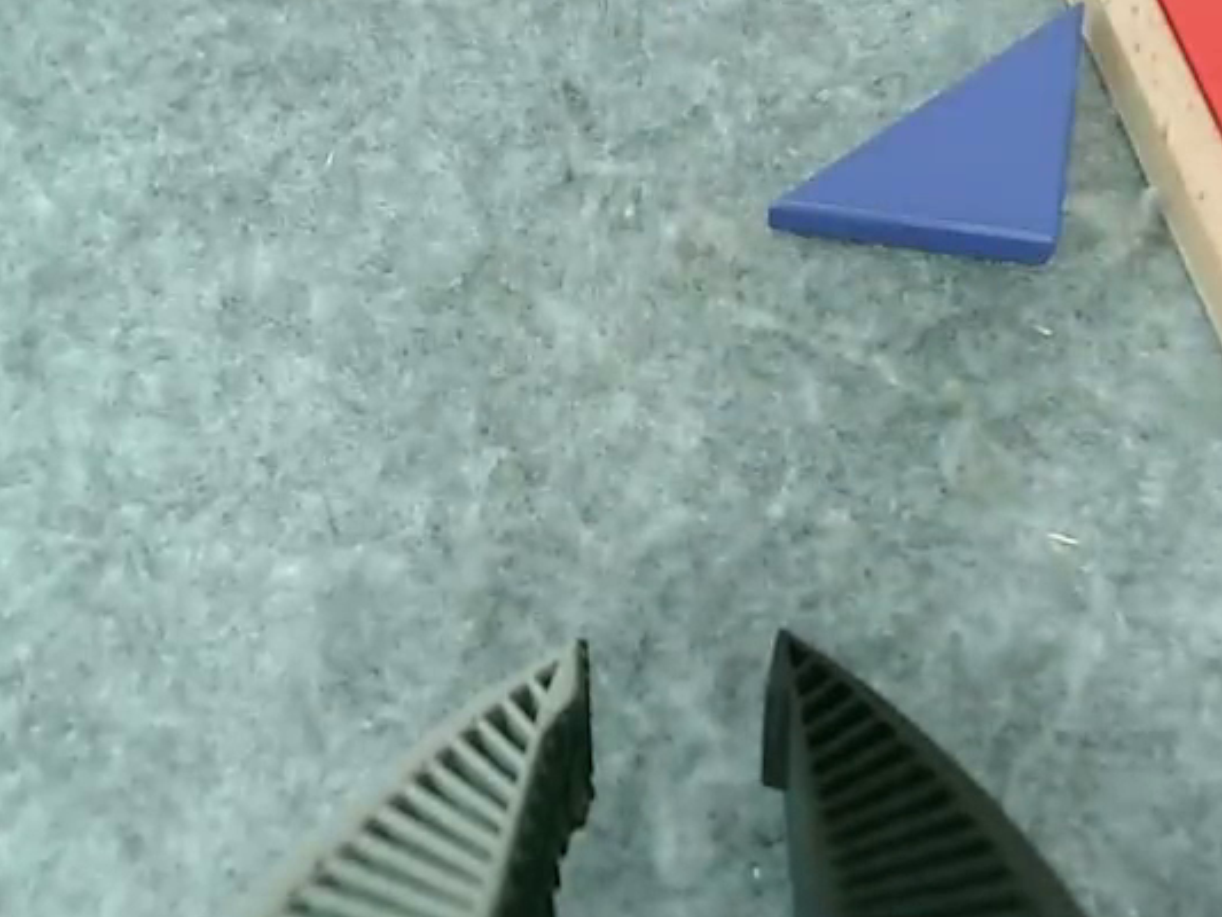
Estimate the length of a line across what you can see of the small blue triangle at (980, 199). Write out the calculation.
Actual size ≈ 3.1 cm
Edge pixels: (920, 108), (1020, 260)
Size in the image = √((1020 − 920)² + (260 − 108)²) = 182 px
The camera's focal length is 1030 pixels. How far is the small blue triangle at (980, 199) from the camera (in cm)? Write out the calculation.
Depth = focal length × actual size / size in the image = 1030 × 3.1 / 182 = 17.5 cm
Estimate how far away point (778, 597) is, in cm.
15.9
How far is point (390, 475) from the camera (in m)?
0.17
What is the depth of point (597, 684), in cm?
15.6
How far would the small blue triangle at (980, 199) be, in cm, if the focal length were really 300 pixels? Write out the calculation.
Depth = focal length × actual size / size in the image = 300 × 3.1 / 182 = 5.1 cm
